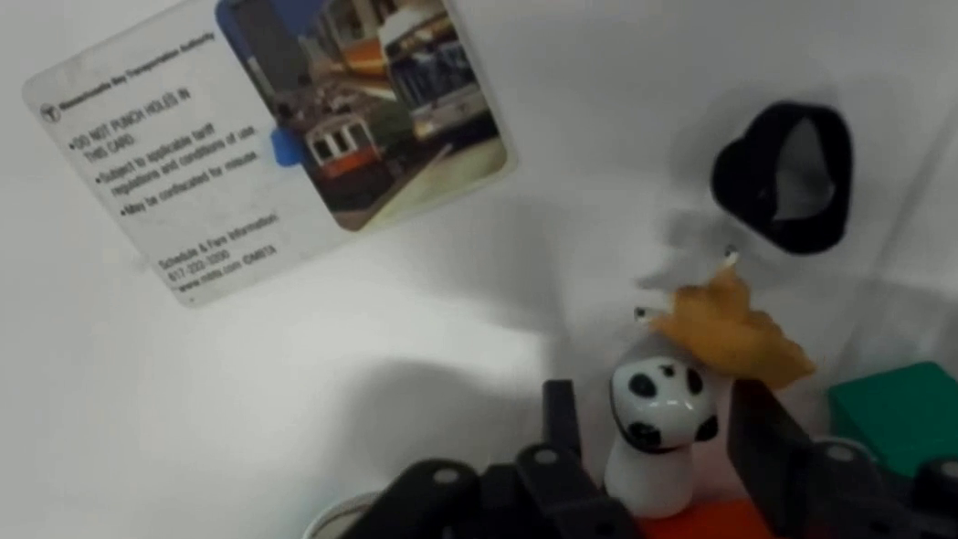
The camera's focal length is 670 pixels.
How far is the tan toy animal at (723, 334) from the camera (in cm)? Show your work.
True span ≈ 3.1 cm
Edge pixels: (684, 287), (763, 383)
Span in the image = √((763 - 684)² + (383 - 287)²) = 124 px
Depth = focal length · true span / span in the image = 670 · 3.1 / 124 = 16.8 cm
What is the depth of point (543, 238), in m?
0.16
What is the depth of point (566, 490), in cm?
11.4
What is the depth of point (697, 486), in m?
0.20
